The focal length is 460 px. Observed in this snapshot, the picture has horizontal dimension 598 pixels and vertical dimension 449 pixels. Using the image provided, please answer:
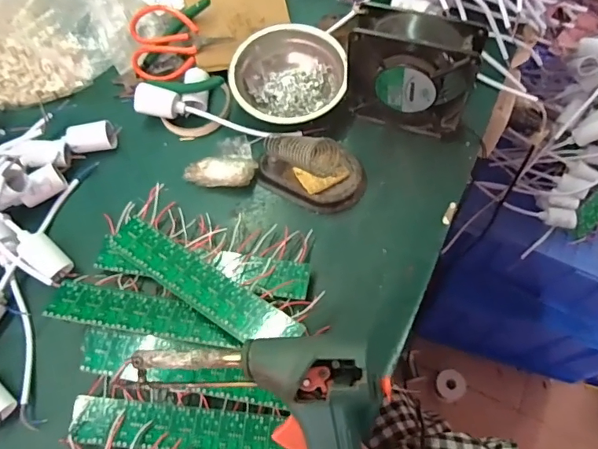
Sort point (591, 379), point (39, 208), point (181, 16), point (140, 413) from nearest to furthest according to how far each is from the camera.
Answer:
1. point (140, 413)
2. point (39, 208)
3. point (181, 16)
4. point (591, 379)

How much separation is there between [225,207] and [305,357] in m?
0.23

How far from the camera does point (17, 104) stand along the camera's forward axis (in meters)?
0.55

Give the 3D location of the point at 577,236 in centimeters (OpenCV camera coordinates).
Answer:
(47.5, 2.0, 76.8)

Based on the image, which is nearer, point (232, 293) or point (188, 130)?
point (232, 293)

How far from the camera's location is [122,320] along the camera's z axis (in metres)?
0.39

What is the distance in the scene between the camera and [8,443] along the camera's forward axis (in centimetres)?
40.0

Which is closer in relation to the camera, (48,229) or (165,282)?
(165,282)

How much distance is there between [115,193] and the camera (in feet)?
1.62

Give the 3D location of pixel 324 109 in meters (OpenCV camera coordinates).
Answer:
(0.029, -0.125, 0.502)

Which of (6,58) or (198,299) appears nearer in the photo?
(198,299)

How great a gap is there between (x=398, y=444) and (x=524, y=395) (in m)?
0.82

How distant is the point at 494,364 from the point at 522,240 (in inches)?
20.48

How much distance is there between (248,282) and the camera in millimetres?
404

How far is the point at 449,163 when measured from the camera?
0.48 meters

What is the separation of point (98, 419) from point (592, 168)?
2.518ft

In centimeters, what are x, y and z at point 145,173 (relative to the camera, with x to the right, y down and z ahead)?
(-16.8, -5.6, 50.8)

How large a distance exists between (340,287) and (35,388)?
0.29 m

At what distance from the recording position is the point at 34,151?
0.49 meters

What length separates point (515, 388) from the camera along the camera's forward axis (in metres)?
1.15

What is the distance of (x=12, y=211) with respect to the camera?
476 millimetres

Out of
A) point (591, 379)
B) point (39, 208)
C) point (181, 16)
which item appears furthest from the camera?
point (591, 379)

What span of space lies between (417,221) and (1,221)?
401 millimetres
